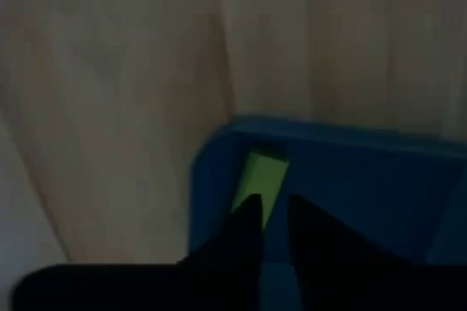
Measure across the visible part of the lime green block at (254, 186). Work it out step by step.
Actual span ≈ 2.4 cm
Endpoints: (240, 181), (277, 195)
Apparent span = sqrt((277 - 240)^2 + (195 - 181)^2) = 40 px
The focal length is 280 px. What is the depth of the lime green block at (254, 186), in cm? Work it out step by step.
Distance from the camera = focal length * actual span / apparent span = 280 * 2.4 / 40 = 16.8 cm
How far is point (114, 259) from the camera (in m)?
0.20
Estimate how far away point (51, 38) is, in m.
0.15
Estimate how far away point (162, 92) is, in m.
0.17
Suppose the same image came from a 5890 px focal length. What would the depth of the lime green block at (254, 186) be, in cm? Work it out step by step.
Distance from the camera = focal length * actual span / apparent span = 5890 * 2.4 / 40 = 353.4 cm
